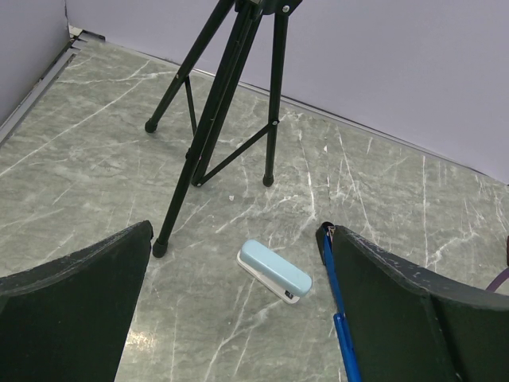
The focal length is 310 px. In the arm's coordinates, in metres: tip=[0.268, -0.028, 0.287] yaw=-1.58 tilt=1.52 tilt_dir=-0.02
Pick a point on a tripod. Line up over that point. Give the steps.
Tripod: at (228, 61)
Where the gripper would land: (167, 340)
Offset right in the image ~ -0.011 m (measured parallel to the ground, though from here the point appears right of the landing spot)
Offset up in the image ~ 0.174 m
Image right, in the arm's axes = (cos(yaw), sin(yaw)) = (cos(-1.58), sin(-1.58)) = (-0.009, -1.000)
Image up, in the arm's axes = (-sin(yaw), cos(yaw)) = (1.000, -0.009)
Move = offset right * image right + offset up * image up = -0.011 * (-0.009, -1.000) + 0.174 * (1.000, -0.009) = (0.174, 0.009) m
Target = tip + move = (0.268, -0.028) + (0.174, 0.009) = (0.442, -0.019) m
Length of the move = sqrt(0.174**2 + 0.009**2) = 0.174 m
Lined up before the move (within 0.02 m)? 0.174 >= 0.02, so no
